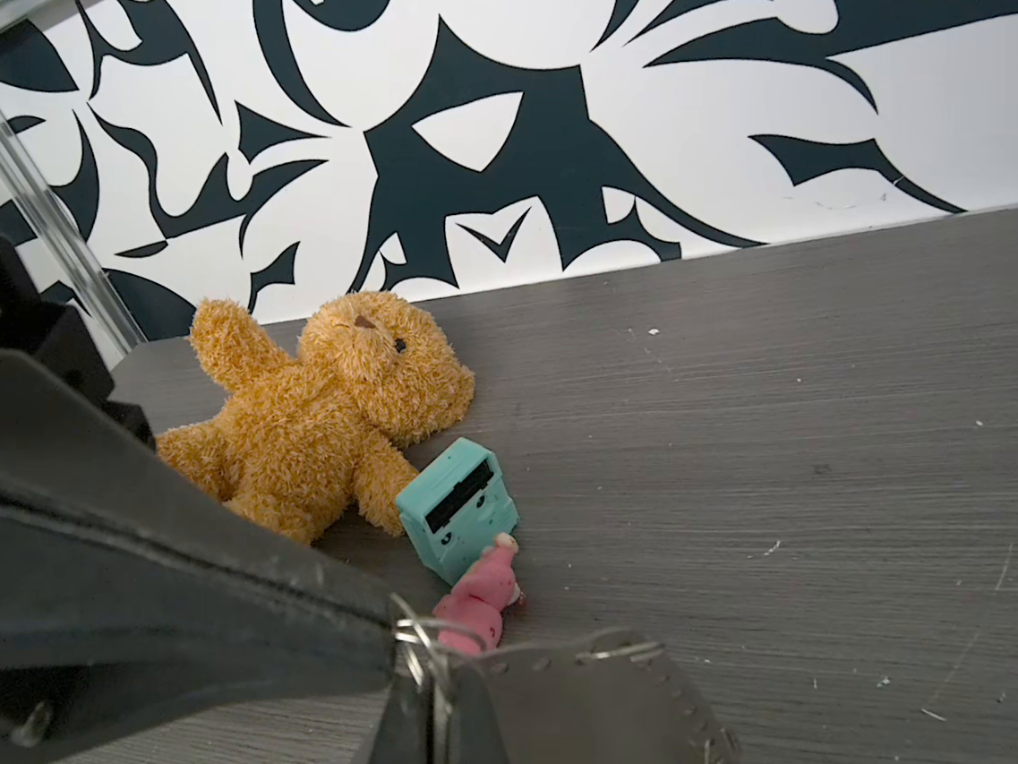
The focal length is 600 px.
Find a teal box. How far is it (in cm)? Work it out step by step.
Location: (459, 510)
Endpoints: (415, 545), (501, 472)
Size in pixels = √((501 - 415)² + (545 - 472)²) = 113 px
True size ≈ 6.6 cm
Distance from the camera = focal length · true size / size in pixels = 600 · 6.6 / 113 = 35.0 cm
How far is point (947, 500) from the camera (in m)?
0.31
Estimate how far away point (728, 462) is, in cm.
37.1
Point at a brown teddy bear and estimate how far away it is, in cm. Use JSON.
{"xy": [310, 428], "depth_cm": 42.3}
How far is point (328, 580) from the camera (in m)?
0.10
